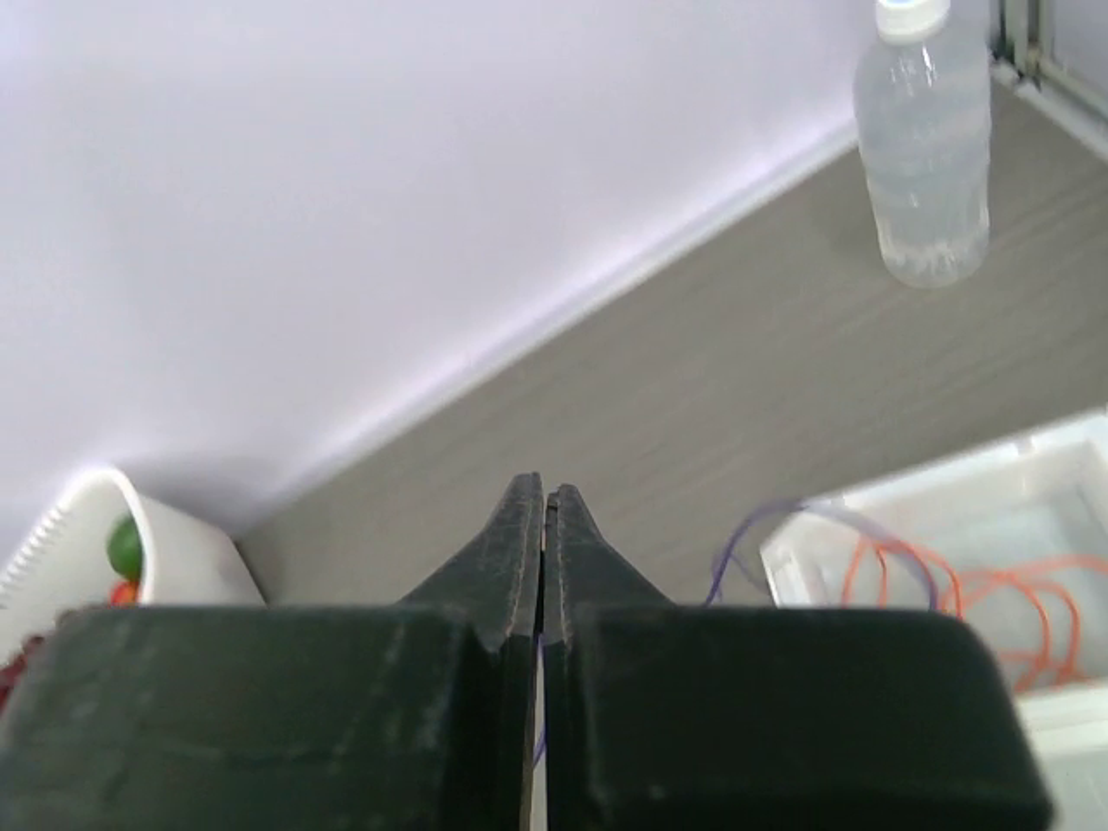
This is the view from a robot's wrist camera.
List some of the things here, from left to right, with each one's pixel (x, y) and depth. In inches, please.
white plastic basket: [63, 565], 27.7 in
green fruit: [125, 553], 27.1 in
clear plastic water bottle: [923, 89], 13.3 in
white plastic tray: [1037, 494], 13.8 in

